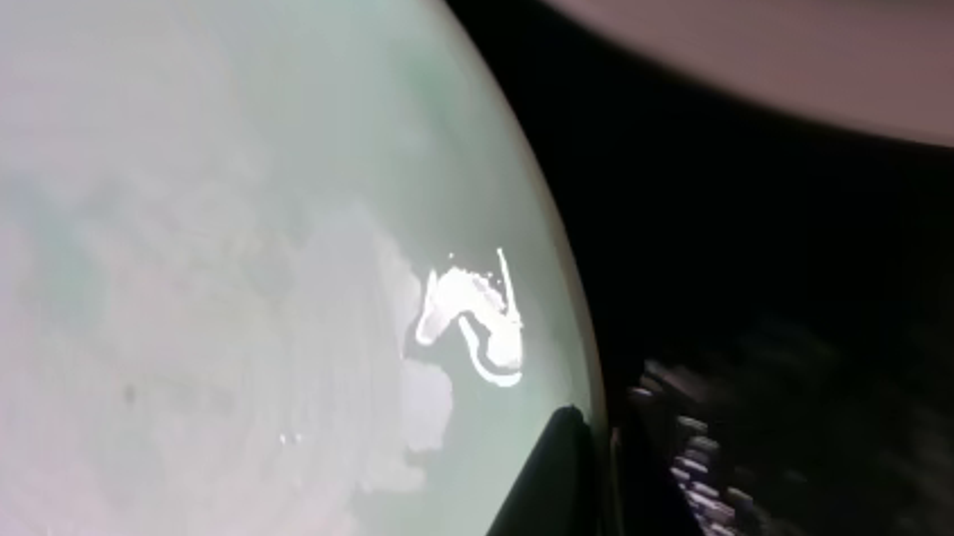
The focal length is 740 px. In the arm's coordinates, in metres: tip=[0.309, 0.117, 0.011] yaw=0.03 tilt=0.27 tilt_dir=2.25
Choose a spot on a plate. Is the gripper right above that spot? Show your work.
Plate: at (231, 344)
Spot straight below the gripper: (605, 390)
Gap right in the picture ≈ -0.068 m
Gap up in the picture ≈ 0.000 m
Picture right, in the arm's axes = (cos(yaw), sin(yaw)) = (cos(0.03), sin(0.03)) = (1.000, 0.030)
Picture up, in the arm's axes = (-sin(yaw), cos(yaw)) = (-0.030, 1.000)
Move = gap right × picture right + gap up × picture up = -0.068 × (1.000, 0.030) + 0.000 × (-0.030, 1.000) = (-0.068, -0.002) m
Target = tip + move = (0.309, 0.117) + (-0.068, -0.002) = (0.241, 0.115) m
Distance to move = √((-0.068)² + (-0.002)²) = 0.068 m
Lined up (within 0.02 m)? 0.068 ≥ 0.02, so no
